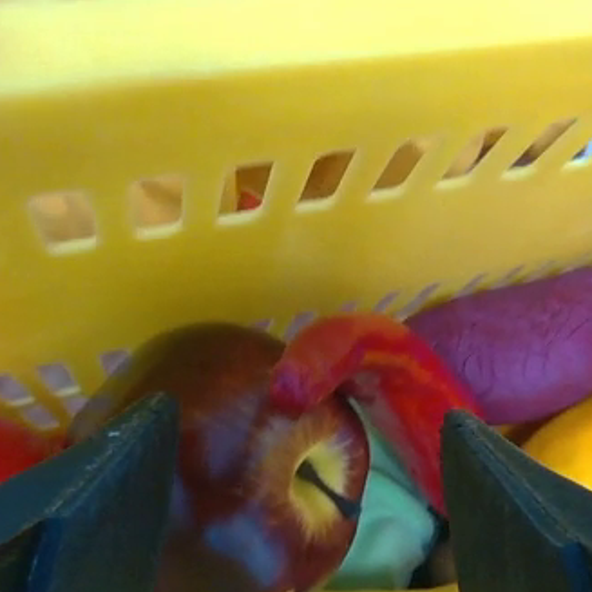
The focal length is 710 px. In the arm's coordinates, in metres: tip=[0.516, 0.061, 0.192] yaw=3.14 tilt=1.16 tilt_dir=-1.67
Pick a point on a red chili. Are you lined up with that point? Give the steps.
Red chili: at (368, 357)
Spot straight below the gripper: (306, 420)
Error right in the picture ≈ 0.013 m
Error up in the picture ≈ 0.014 m
Picture right, in the arm's axes = (cos(yaw), sin(yaw)) = (cos(3.14), sin(3.14)) = (-1.000, 0.002)
Picture up, in the arm's axes = (-sin(yaw), cos(yaw)) = (-0.002, -1.000)
Move = error right · picture right + error up · picture up = 0.013 · (-1.000, 0.002) + 0.014 · (-0.002, -1.000) = (-0.013, -0.014) m
Goal = tip + move = (0.516, 0.061) + (-0.013, -0.014) = (0.503, 0.047) m
Distance to move = √((-0.013)² + (-0.014)²) = 0.019 m
Lined up (within 0.02 m)? 0.019 < 0.02, so yes
